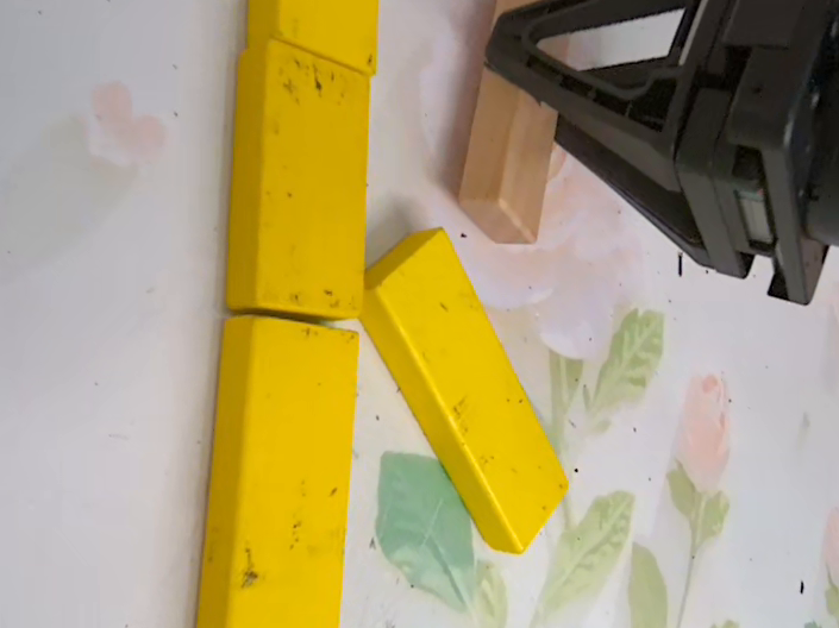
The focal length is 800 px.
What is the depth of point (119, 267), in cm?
16.5
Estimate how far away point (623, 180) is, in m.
0.24
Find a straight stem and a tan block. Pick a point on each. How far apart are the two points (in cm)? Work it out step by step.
Straight stem: pixel (299, 177), depth ≈ 18.5 cm
Tan block: pixel (511, 168), depth ≈ 23.6 cm
Offset in the image plane ≈ 4.9 cm
Depth offset = 23.6 - 18.5 = 5.1 cm
Distance = √(offset in the image plane² + depth offset²) = √(4.9² + 5.1²) = 7.1 cm
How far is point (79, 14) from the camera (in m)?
0.16
